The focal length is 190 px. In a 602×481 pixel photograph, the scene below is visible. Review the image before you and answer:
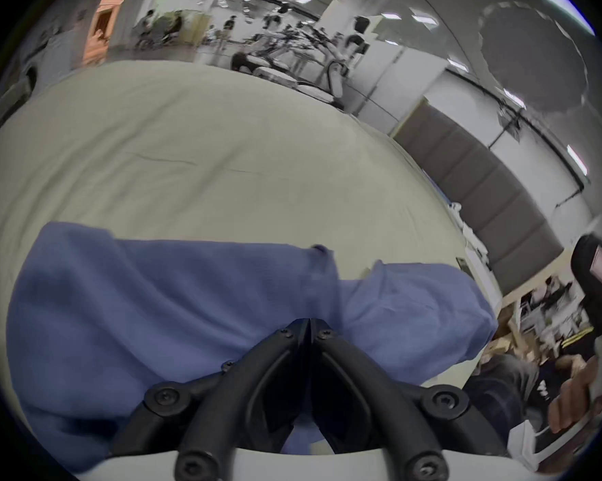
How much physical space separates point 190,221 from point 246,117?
25.5 cm

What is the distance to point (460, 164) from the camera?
2.227 ft

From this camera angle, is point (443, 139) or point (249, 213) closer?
point (249, 213)

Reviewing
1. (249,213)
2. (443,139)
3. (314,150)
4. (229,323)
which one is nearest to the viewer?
(229,323)

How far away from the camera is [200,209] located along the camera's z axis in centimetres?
15.1

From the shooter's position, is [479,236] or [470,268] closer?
[470,268]

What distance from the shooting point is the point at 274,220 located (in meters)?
0.180

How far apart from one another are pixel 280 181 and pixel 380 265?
5.77 inches

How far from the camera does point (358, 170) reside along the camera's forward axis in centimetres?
34.7

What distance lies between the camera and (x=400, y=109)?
6.848 feet

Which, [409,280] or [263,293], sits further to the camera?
[409,280]

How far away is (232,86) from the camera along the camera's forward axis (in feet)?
1.341

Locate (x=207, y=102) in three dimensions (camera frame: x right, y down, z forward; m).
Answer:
(-0.182, -0.261, 0.281)

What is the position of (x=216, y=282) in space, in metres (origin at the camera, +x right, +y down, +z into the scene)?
(-0.054, 0.027, 0.115)

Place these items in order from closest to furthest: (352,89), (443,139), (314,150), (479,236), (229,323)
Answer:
1. (229,323)
2. (314,150)
3. (479,236)
4. (443,139)
5. (352,89)

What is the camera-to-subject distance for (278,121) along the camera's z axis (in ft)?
1.105

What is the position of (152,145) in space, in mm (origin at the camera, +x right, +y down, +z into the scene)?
(-175, -109, 165)

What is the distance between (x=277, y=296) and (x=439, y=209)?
1.907 ft

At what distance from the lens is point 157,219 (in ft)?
0.416

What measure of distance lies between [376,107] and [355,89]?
0.890 meters

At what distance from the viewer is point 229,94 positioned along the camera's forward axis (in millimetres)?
348

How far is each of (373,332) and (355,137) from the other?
549 millimetres

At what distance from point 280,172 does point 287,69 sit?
5038 millimetres
